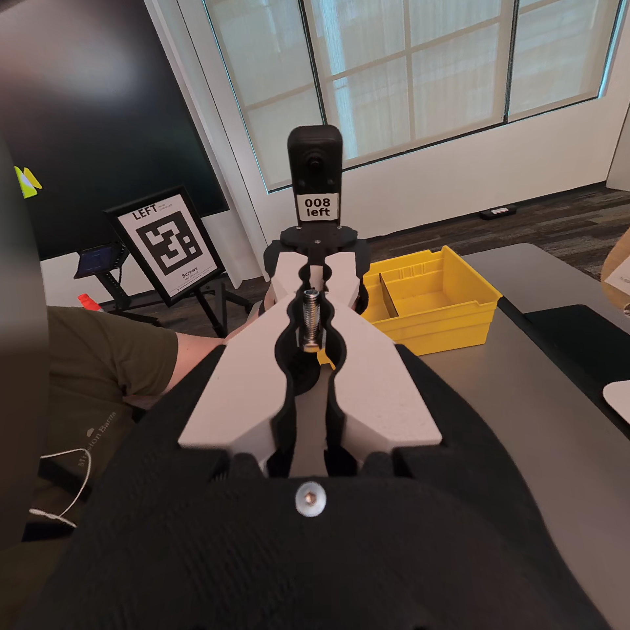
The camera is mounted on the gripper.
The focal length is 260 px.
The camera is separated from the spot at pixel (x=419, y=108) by 232.1 cm.
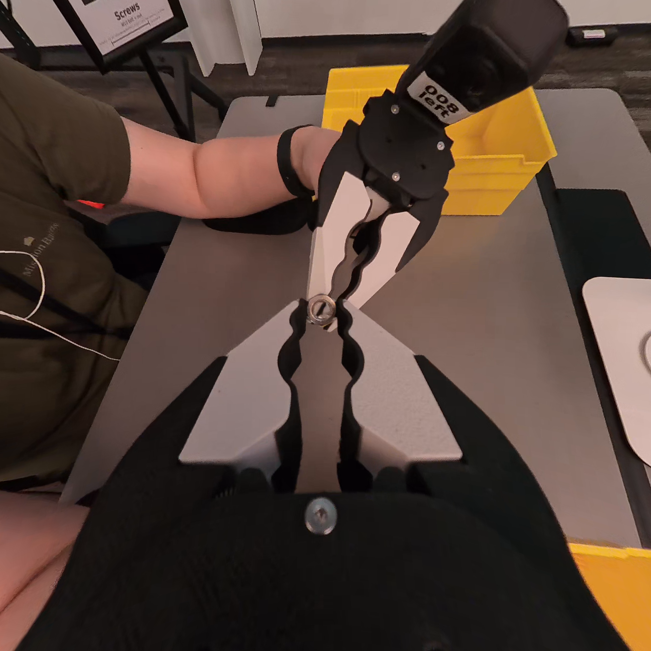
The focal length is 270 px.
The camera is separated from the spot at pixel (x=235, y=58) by 208.0 cm.
